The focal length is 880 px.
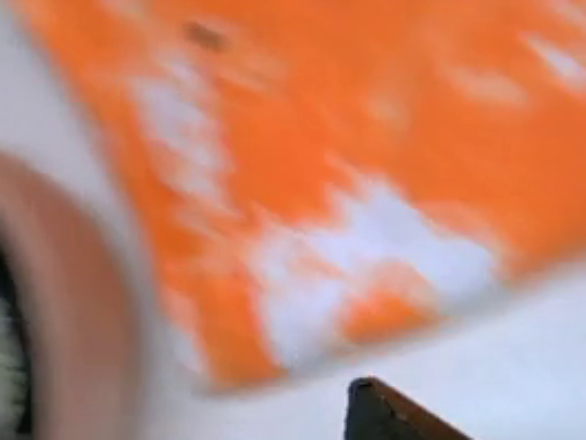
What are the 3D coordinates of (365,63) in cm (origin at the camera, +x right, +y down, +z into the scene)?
(2.4, -5.4, 32.0)

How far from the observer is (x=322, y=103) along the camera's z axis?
1.064 ft

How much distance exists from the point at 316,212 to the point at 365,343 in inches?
2.01

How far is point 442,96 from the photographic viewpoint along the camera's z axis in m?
0.312

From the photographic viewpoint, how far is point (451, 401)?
348mm

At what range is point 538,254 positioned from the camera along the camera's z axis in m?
0.310

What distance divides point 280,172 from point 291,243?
0.026m

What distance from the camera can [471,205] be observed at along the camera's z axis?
1.024 feet

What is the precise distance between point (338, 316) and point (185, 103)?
0.097m

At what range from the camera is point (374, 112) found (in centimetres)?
32.0

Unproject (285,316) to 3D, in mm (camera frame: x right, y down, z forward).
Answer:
(-3, 36, 326)

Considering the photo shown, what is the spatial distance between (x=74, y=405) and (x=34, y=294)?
0.036 meters

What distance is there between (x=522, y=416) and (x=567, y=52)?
0.135 m

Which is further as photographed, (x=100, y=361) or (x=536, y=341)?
(x=536, y=341)

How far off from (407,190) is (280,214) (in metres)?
0.046

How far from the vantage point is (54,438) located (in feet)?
0.832

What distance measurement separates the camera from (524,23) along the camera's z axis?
302mm

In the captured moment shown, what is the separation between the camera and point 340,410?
35.5 cm

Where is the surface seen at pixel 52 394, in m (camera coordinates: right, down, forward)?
(-0.072, 0.052, 0.255)

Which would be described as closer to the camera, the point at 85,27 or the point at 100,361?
the point at 100,361
